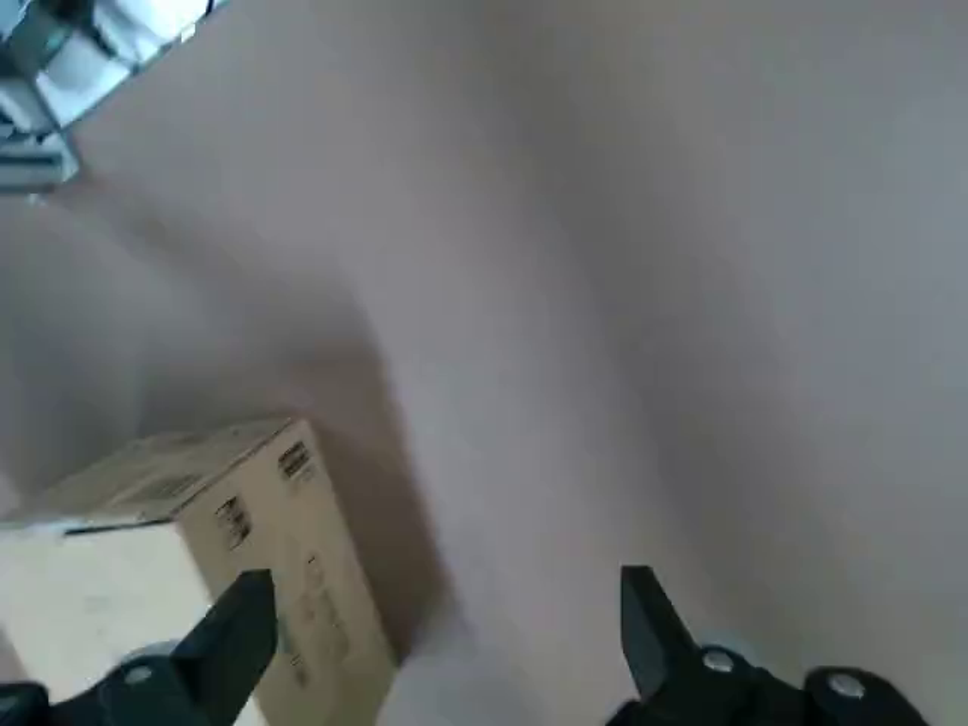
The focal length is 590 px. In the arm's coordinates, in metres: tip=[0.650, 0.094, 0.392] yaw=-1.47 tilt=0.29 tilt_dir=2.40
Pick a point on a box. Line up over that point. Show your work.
Box: at (126, 551)
Spot straight below the gripper: (574, 296)
Gap right in the image ~ -0.327 m
Gap up in the image ~ -0.177 m
Image right, in the arm's axes = (cos(yaw), sin(yaw)) = (cos(-1.47), sin(-1.47)) = (0.101, -0.995)
Image up, in the arm's axes = (-sin(yaw), cos(yaw)) = (0.995, 0.101)
Move = gap right * image right + gap up * image up = -0.327 * (0.101, -0.995) + (-0.177) * (0.995, 0.101) = (-0.209, 0.307) m
Target = tip + move = (0.650, 0.094) + (-0.209, 0.307) = (0.441, 0.401) m
Length of the move = sqrt((-0.209)**2 + 0.307**2) = 0.371 m
Already lined up (within 0.02 m)? 0.371 >= 0.02, so no
